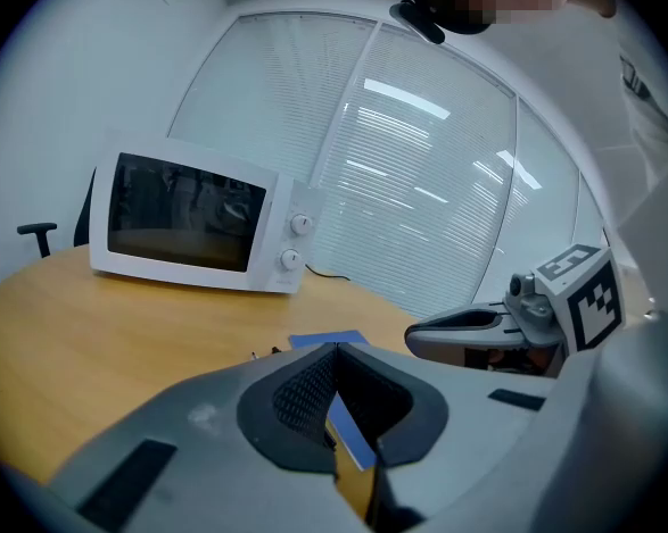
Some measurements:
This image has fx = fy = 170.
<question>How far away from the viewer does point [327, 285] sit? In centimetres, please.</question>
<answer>About 57 centimetres.</answer>
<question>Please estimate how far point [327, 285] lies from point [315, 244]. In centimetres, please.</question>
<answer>It comes to 32 centimetres.</answer>
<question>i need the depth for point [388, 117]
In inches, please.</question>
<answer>Roughly 26 inches from the viewpoint.</answer>
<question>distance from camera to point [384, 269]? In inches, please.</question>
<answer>Depth: 33 inches.</answer>
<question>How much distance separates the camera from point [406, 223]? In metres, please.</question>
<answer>Approximately 0.79 metres.</answer>
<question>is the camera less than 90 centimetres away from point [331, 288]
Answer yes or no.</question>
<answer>yes</answer>
